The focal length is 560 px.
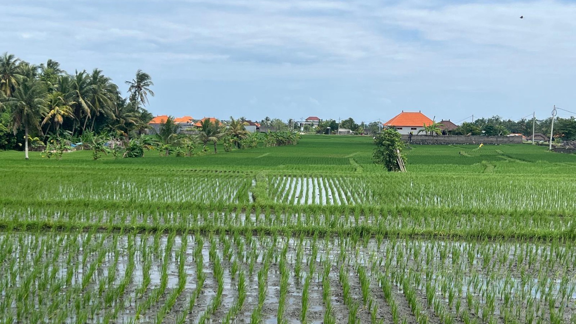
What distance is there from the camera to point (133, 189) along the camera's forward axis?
1129cm

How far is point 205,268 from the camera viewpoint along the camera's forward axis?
5352mm

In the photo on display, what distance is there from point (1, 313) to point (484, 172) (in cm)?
1609

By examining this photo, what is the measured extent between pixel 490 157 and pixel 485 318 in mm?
25713

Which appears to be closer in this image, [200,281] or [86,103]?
[200,281]

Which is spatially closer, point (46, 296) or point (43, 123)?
point (46, 296)

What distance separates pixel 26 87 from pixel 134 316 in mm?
19849

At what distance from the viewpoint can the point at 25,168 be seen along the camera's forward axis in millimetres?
15680

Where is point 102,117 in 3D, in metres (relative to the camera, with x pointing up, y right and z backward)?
(2.85, -11.84, -35.72)

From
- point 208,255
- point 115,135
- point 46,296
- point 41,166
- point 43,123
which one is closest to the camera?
point 46,296

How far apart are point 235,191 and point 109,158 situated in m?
13.8

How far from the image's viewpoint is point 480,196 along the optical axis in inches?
438

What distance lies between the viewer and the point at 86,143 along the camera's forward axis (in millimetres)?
31172

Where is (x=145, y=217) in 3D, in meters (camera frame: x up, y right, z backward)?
(-0.78, -2.00, -7.87)

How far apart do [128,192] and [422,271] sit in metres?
6.93

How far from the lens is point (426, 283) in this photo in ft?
16.2

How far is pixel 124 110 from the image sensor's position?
3678 cm

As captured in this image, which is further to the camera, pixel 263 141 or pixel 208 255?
pixel 263 141

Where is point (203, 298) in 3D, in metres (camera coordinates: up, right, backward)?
(-1.08, -0.67, -4.41)

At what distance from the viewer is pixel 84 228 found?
7203mm

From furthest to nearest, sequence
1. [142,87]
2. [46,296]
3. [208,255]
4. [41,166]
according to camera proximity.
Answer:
[142,87]
[41,166]
[208,255]
[46,296]

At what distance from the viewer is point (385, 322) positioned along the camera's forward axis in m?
4.01

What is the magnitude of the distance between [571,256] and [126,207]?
6275 millimetres
